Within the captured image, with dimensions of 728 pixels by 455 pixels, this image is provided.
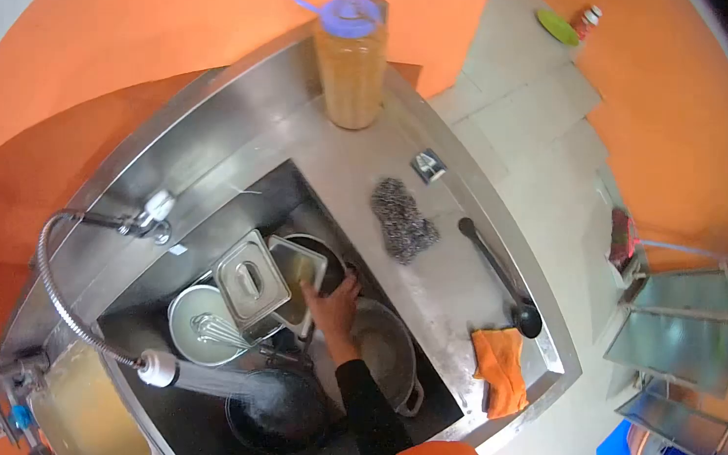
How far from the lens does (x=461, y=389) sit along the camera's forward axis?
40.4 centimetres

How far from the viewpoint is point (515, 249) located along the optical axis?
0.429 metres

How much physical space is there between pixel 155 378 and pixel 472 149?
106.6cm

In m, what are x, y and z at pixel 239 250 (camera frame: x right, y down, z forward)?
(-0.276, 0.049, 0.629)

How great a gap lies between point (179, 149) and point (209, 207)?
0.364 feet

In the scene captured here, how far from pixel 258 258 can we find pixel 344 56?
0.460 metres

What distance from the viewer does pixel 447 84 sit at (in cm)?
81.9

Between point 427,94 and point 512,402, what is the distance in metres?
0.822

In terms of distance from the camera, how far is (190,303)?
604 mm

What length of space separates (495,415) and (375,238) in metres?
0.347

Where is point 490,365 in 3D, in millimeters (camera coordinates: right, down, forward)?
(201, 202, 397)

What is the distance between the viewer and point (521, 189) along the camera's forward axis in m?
1.032

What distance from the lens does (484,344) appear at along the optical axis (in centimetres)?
40.0

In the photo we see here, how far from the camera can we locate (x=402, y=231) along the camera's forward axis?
0.411 meters

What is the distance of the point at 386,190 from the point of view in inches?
17.29

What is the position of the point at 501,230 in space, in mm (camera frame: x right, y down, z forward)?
(214, 1, 433)

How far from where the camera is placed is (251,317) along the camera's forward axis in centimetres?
58.9

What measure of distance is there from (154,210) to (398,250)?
1.164ft
